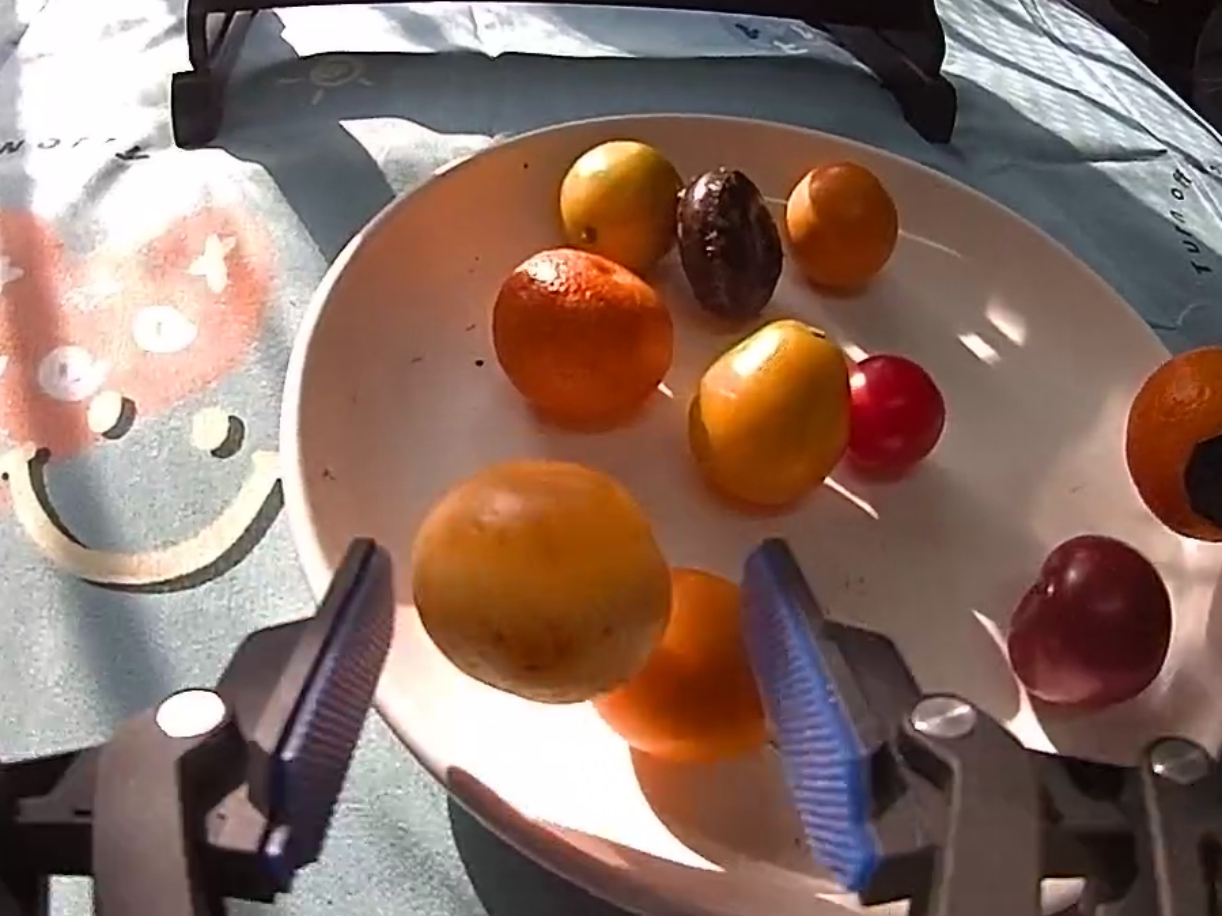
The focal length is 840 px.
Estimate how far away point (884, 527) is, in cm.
19.5
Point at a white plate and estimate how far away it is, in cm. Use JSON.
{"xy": [373, 349], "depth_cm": 20.0}
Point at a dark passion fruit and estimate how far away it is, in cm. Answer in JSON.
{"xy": [729, 257], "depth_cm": 22.5}
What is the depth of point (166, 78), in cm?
33.2
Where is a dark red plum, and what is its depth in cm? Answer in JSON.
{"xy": [1090, 619], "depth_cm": 14.1}
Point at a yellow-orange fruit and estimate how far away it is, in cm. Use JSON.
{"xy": [541, 582], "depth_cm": 9.7}
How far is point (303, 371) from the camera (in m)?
0.174
